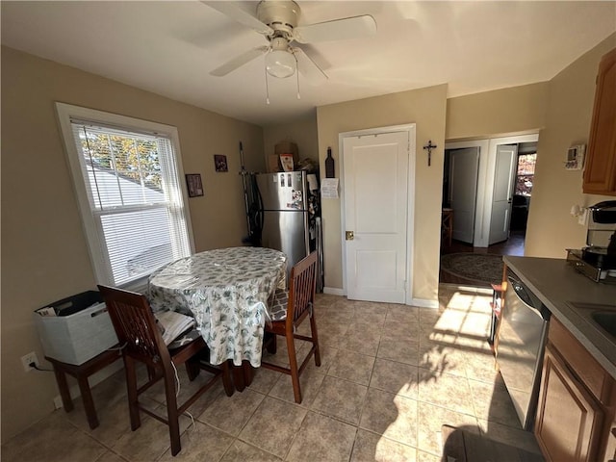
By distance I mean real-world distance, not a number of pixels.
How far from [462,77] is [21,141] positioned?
3.27m

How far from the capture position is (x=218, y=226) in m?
3.02

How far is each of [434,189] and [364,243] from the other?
92 cm

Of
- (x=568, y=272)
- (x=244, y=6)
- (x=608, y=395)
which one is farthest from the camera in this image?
(x=568, y=272)

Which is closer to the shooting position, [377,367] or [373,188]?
[377,367]

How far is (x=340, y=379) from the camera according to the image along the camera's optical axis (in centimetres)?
187

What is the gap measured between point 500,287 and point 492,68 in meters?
1.80

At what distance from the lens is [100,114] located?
6.20ft

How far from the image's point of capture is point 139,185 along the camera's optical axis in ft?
7.22

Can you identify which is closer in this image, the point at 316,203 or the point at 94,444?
the point at 94,444

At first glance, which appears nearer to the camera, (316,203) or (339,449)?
(339,449)

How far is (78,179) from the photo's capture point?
5.83ft

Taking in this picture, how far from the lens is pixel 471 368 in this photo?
6.25 ft

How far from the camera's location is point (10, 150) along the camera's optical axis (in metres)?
1.48

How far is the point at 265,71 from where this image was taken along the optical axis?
6.34ft

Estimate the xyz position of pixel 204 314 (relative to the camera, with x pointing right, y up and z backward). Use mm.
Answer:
(-631, -508, -1523)

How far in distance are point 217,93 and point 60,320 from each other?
2120 mm

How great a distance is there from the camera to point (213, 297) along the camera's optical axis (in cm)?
151

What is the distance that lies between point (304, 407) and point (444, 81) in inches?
114

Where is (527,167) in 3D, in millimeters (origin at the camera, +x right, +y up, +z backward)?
(5900, 1691, -6699)

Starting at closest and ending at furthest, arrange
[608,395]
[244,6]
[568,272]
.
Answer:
[608,395]
[244,6]
[568,272]

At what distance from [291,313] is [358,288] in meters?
1.63

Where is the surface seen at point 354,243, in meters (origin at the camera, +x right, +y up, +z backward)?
(0.55, -0.15, -2.95)
